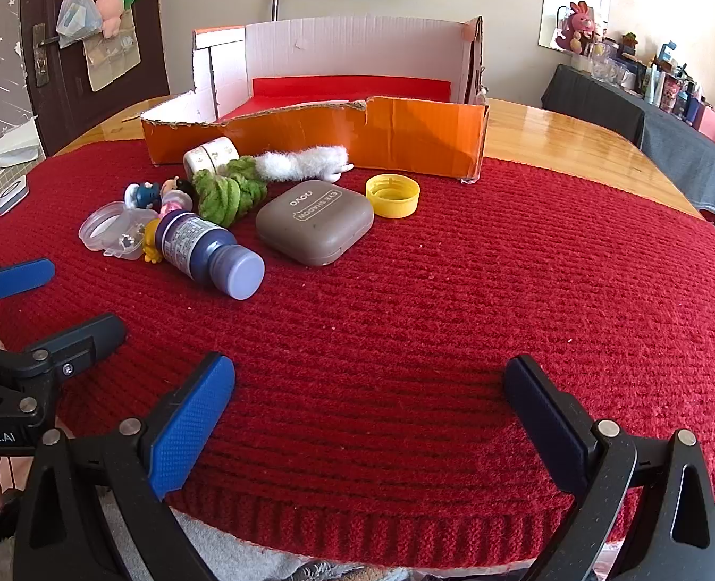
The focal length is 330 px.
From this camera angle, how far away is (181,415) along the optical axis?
0.241 ft

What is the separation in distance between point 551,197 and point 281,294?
0.629ft

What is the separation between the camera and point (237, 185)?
16.4 centimetres

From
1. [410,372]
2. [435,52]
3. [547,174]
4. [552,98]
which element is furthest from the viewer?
[552,98]

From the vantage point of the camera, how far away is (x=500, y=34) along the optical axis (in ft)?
2.830

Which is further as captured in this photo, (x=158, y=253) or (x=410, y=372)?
(x=158, y=253)

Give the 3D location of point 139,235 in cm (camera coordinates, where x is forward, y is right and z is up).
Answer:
(15.6, -12.5, 2.9)

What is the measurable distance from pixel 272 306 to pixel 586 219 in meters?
0.203

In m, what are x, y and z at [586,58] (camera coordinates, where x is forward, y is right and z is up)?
(0.748, 0.840, 0.831)

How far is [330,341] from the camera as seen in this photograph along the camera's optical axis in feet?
0.406

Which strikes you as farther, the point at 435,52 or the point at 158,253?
the point at 435,52

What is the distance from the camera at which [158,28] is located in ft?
3.359

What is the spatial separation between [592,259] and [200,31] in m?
0.394

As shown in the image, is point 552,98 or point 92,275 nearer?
point 92,275

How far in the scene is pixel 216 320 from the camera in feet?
0.428

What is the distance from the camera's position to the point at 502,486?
0.083 metres

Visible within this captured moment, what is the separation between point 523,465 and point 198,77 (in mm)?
394

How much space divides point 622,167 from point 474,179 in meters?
0.249

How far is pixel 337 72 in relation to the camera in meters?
0.337

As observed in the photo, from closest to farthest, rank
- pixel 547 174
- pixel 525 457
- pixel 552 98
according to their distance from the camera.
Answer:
pixel 525 457
pixel 547 174
pixel 552 98

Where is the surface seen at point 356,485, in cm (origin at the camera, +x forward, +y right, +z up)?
(8.7, -0.1, -5.9)

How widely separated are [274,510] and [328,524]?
0.66 inches

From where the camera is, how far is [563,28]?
2.476 feet
